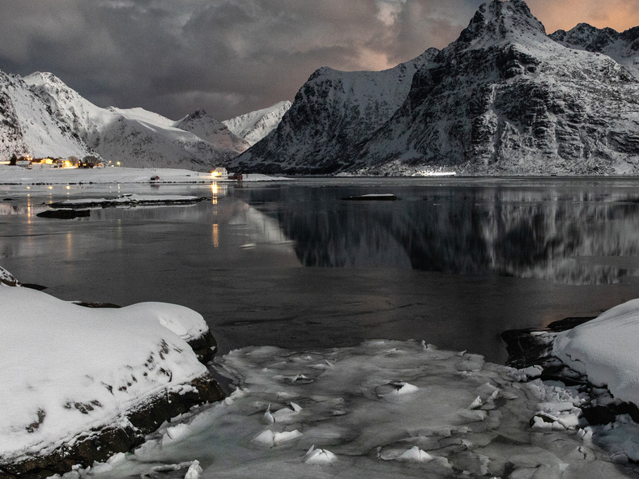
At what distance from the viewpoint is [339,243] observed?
30.3m

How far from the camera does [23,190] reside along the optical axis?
8340cm

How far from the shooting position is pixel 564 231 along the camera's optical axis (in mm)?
32909

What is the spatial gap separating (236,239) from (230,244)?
239cm

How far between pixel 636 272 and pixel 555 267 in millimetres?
2812

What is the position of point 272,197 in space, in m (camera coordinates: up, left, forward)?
(5.49, 5.69, 77.54)

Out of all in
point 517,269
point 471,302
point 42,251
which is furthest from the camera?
point 42,251

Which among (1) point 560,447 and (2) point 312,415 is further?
(2) point 312,415

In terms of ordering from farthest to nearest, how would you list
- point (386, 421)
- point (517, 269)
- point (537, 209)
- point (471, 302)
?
point (537, 209)
point (517, 269)
point (471, 302)
point (386, 421)

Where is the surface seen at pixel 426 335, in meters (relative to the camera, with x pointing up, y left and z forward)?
(-2.20, -2.49, 13.24)

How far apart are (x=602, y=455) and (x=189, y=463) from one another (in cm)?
533

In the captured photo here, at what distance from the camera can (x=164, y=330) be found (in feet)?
35.3

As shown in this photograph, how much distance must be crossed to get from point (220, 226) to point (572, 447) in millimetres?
33120

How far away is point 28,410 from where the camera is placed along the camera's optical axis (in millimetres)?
7529

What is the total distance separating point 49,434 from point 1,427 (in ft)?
1.74

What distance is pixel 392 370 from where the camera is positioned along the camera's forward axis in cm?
1086

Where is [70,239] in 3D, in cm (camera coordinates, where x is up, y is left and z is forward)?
(-3, 1241, 3126)

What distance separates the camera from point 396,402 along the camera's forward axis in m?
9.34

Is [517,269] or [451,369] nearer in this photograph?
[451,369]

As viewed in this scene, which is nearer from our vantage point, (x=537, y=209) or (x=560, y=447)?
(x=560, y=447)

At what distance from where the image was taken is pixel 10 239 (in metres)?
31.7

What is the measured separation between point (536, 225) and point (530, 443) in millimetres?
31574

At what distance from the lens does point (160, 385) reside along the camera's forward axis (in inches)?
363
